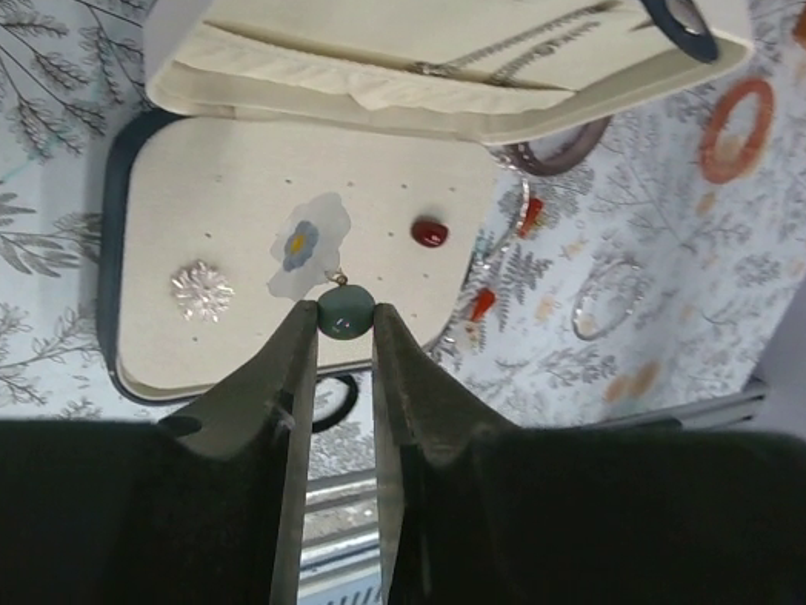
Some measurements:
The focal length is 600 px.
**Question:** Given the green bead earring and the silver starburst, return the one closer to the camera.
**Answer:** green bead earring

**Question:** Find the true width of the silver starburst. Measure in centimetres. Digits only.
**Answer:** 1.8

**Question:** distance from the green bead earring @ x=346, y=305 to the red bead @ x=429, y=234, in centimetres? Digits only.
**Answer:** 11.8

